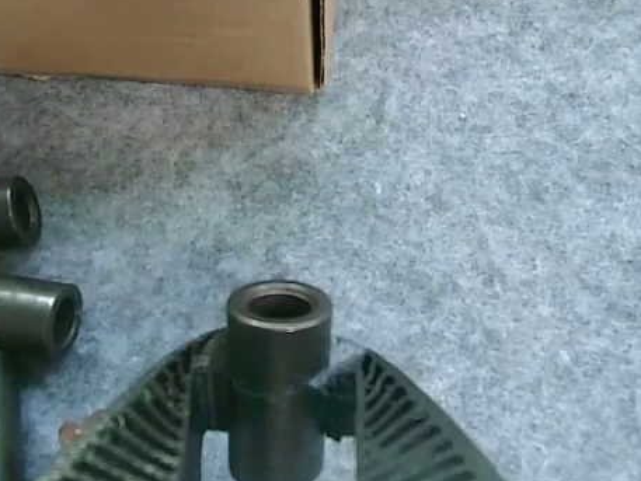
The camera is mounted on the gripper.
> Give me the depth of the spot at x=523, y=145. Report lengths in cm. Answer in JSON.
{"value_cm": 17.3}
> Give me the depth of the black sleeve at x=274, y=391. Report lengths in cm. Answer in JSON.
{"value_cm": 10.8}
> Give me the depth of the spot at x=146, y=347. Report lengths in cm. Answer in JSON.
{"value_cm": 15.7}
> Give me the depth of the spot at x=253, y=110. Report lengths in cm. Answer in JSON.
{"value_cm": 18.1}
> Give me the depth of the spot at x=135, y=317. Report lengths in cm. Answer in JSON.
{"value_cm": 16.0}
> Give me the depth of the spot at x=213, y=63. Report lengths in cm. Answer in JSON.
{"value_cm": 17.1}
